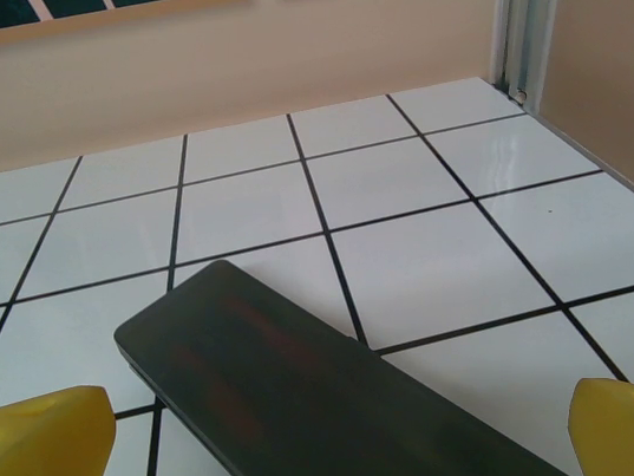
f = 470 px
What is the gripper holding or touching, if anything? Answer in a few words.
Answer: Nothing that can be seen.
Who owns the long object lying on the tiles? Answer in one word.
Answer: Unknown
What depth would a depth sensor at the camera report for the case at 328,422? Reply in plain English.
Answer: The case at 328,422 lies at roughly 6.8 inches from the camera.
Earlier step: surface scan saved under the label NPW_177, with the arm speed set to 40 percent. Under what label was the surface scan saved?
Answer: The surface scan was saved under the label NPW_177.
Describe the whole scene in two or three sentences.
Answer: A long, dark object with rounded corners lies at an angle on a surface of white tiles with dark lines between them. A beige wall runs along the back, with a metal strip in the corner at the upper right. Parts of two yellow gripper fingers show at the lower left and right edges.
